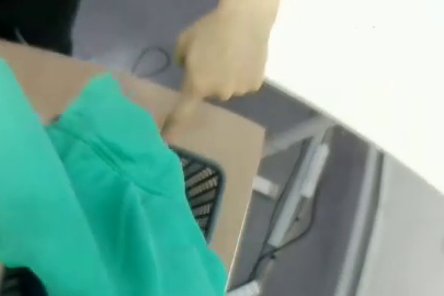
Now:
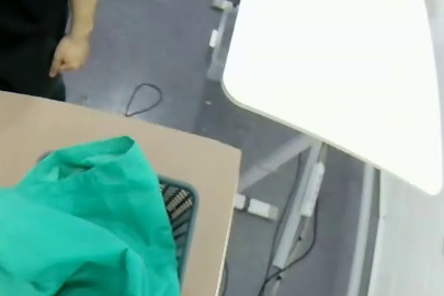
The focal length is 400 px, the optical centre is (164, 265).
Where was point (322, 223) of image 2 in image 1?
[321, 205]
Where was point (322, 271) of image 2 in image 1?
[317, 254]
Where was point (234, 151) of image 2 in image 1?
[258, 129]
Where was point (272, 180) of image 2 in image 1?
[277, 158]
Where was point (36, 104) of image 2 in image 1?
[47, 58]
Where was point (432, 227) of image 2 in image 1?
[433, 223]
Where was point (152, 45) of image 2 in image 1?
[164, 7]
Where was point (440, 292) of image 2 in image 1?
[435, 289]
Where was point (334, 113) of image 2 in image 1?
[360, 100]
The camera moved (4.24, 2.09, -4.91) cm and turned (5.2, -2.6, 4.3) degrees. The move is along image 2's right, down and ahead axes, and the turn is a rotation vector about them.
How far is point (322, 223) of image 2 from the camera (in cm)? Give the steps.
Same point in image 1: (321, 205)
Lens distortion: too large to triangulate
Depth: about 171.6 cm
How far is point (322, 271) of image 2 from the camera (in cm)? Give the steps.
Same point in image 1: (317, 254)
Lens distortion: too large to triangulate
Depth: about 169.2 cm
